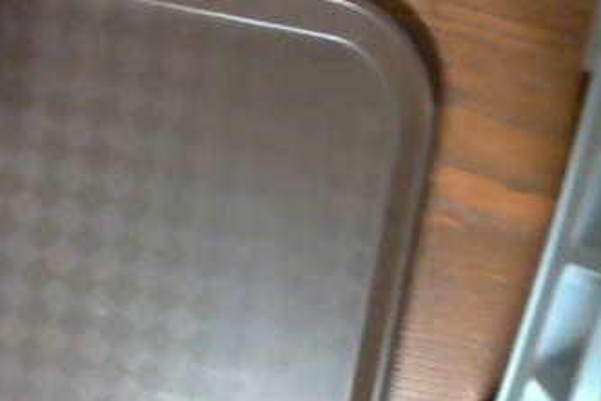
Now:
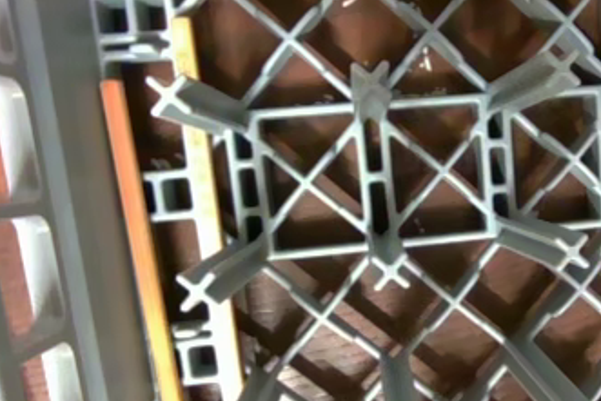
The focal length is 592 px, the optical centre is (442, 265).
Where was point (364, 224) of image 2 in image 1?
out of view
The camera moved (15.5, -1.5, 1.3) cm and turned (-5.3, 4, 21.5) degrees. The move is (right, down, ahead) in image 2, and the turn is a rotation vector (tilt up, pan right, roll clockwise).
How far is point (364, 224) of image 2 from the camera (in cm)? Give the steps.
Same point in image 1: out of view, so can't triangulate
Depth ≈ 23.4 cm
